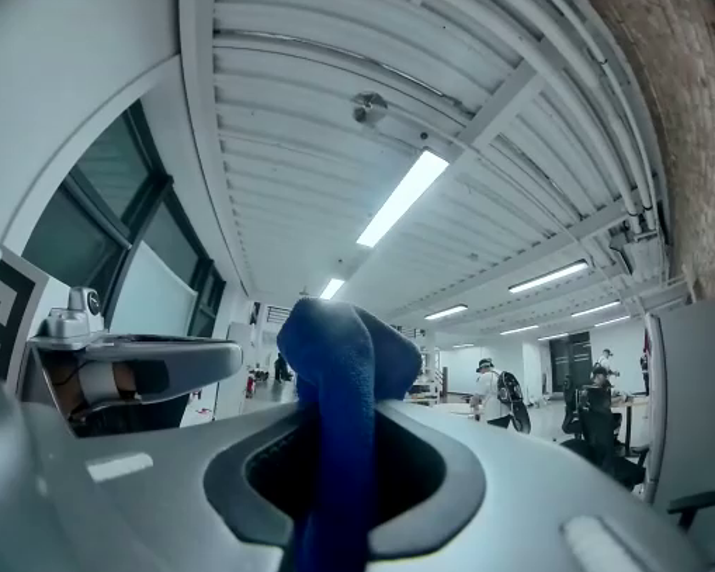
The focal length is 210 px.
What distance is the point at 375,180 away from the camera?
5.764 feet

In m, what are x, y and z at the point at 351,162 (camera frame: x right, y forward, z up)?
(-0.044, 1.589, 1.011)

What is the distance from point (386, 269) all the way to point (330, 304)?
130.28 inches

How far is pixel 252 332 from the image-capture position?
136.28 inches

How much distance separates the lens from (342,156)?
5.051 feet

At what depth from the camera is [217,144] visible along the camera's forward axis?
53.09 inches

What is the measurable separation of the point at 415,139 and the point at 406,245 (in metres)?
1.457

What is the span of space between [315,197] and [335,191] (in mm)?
221

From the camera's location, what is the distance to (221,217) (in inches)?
79.73

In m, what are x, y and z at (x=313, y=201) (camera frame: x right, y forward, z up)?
(-0.440, 2.042, 0.859)

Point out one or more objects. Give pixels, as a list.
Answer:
- cloth [335,363]

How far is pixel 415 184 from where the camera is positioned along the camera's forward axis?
1.339m

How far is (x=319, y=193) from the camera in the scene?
6.329 ft

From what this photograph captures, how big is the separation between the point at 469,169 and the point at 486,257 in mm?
1633

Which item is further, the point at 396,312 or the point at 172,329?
the point at 396,312

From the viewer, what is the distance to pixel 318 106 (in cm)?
115.1

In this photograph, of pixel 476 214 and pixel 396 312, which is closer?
pixel 476 214
